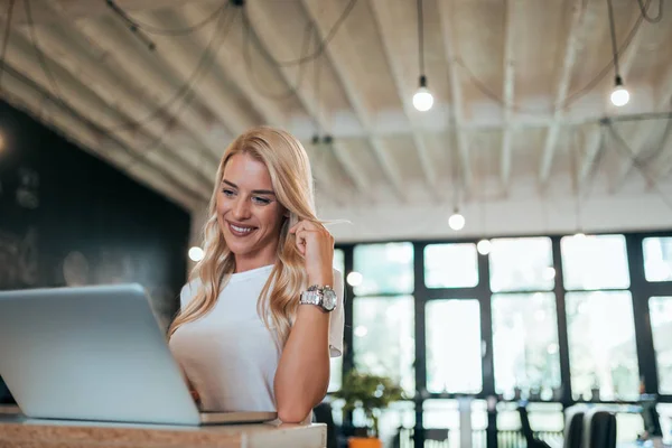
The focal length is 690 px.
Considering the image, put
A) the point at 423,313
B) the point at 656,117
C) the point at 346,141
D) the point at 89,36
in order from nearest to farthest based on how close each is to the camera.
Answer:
1. the point at 89,36
2. the point at 656,117
3. the point at 346,141
4. the point at 423,313

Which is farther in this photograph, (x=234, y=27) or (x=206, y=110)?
(x=206, y=110)

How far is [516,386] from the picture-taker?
8898 millimetres

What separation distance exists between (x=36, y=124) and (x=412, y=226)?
5210 millimetres

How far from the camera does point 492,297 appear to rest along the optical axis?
30.6ft

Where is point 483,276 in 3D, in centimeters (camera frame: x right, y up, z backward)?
(201, -71, -938)

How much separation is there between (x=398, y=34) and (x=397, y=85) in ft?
1.51

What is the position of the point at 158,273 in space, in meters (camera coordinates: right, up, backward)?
(-2.22, -0.62, -8.59)

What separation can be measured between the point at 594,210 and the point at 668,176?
38.6 inches

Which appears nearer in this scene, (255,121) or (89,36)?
(89,36)

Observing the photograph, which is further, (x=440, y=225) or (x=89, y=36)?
(x=440, y=225)

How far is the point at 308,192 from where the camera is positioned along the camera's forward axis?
1.05m

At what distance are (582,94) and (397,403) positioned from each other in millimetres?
4811

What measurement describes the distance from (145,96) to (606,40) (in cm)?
421

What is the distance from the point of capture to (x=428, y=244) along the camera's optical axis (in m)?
9.69

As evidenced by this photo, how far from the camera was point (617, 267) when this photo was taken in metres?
9.04

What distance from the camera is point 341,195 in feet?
32.1

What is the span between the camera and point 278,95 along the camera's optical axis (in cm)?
661

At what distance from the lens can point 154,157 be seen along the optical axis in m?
7.94

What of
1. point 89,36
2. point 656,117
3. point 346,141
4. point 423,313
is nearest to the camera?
point 89,36

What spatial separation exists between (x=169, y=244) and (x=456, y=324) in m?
3.97

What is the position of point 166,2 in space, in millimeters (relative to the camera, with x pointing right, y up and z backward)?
(-1114, 1452, -4512)

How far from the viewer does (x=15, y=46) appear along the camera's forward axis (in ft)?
18.1
